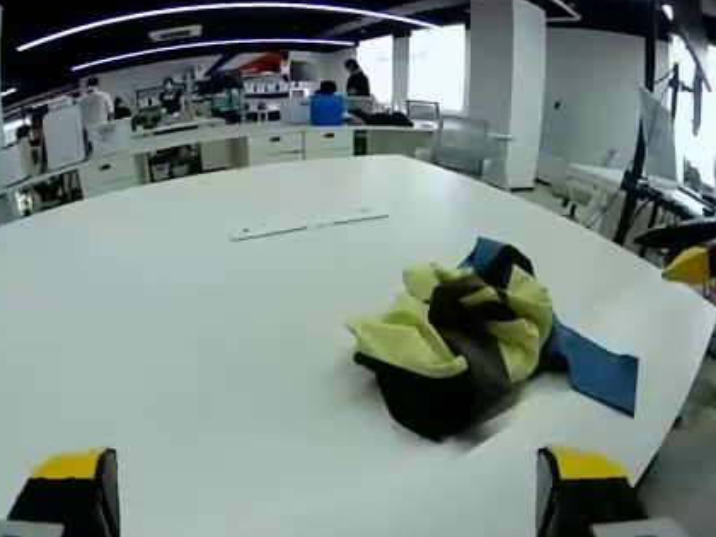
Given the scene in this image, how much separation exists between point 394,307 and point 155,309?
0.907ft

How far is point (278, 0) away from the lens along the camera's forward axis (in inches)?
155.98

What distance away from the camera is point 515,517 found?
0.178m

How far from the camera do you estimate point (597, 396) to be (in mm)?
268

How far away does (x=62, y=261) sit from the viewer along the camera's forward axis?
1.608 ft

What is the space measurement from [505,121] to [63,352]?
4393 mm

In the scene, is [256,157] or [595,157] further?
[595,157]

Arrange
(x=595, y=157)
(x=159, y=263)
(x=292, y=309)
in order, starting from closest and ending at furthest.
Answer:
1. (x=292, y=309)
2. (x=159, y=263)
3. (x=595, y=157)

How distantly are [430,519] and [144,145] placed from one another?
2630mm

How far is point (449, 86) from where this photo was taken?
484.3 centimetres

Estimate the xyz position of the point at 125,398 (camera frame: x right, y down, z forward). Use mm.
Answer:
(-204, 111, 253)

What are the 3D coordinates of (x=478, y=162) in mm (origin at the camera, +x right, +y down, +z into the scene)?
(971, -857, 2705)

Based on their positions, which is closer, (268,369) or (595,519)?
(595,519)

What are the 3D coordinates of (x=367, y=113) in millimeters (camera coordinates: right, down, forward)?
(105, -1366, 2969)

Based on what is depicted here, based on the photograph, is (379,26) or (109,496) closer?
(109,496)

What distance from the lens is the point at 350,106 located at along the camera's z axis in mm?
2994

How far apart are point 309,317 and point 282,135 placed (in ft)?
7.412

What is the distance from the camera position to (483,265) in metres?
0.345

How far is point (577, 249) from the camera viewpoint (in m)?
0.587

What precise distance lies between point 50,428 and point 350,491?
272 mm

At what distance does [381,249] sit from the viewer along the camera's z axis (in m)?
0.530

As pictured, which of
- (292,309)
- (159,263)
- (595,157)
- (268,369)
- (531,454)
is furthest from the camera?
(595,157)

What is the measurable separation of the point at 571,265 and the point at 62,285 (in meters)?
0.819
